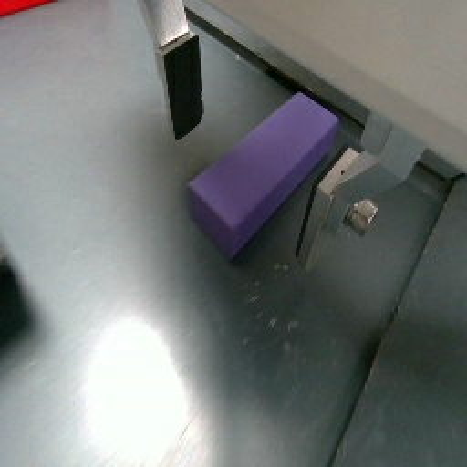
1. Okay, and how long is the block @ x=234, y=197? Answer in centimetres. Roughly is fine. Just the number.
10
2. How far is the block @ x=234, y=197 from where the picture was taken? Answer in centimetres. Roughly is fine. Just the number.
14
